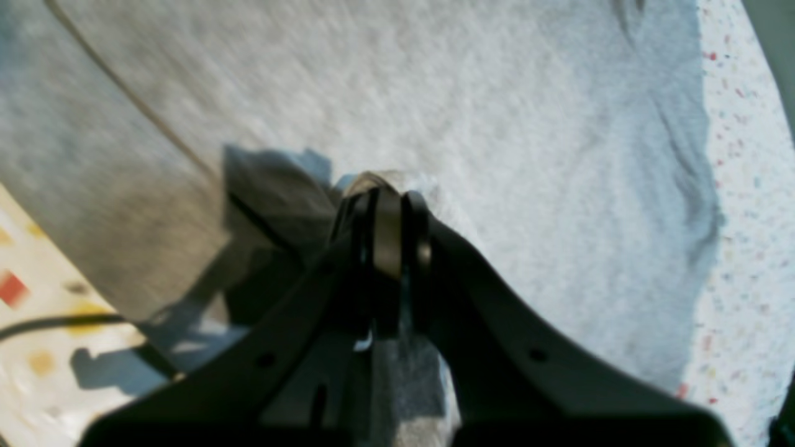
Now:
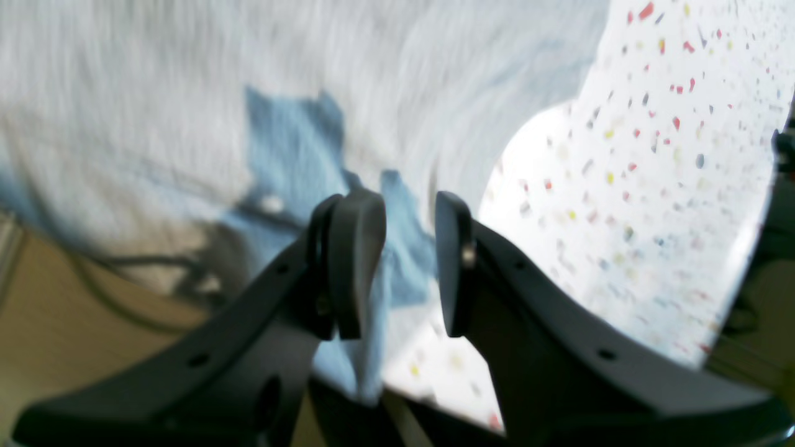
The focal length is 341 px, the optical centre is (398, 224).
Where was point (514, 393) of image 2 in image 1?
on the gripper
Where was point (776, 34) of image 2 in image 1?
[774, 355]
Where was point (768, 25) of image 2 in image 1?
[767, 351]
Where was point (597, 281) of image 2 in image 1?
out of view
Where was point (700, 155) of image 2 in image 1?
out of view
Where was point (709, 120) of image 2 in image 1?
out of view
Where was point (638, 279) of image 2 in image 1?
out of view
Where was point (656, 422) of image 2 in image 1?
on the gripper
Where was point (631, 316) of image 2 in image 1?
out of view
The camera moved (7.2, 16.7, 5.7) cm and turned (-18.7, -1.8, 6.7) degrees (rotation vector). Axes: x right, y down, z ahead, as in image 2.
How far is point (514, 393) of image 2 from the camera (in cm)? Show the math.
Match in image 1: it moves with the camera, so can't triangulate
Estimated depth: about 7.4 cm
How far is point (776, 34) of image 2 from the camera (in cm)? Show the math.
Match in image 1: (774, 355)
Lens distortion: too large to triangulate
Estimated depth: about 34.0 cm
